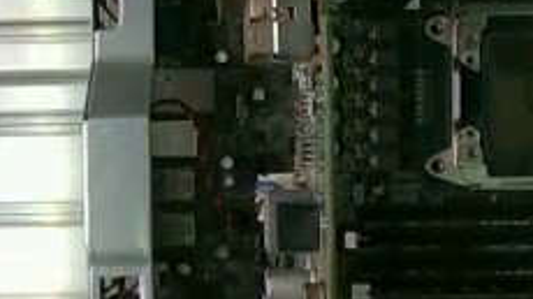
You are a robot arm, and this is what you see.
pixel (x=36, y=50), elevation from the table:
0.0 cm
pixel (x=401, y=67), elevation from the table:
1.6 cm
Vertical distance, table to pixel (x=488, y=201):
1.7 cm
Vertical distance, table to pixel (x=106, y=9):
15.0 cm
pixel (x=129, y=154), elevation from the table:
16.6 cm
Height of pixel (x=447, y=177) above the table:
1.6 cm
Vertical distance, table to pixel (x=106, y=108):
16.3 cm
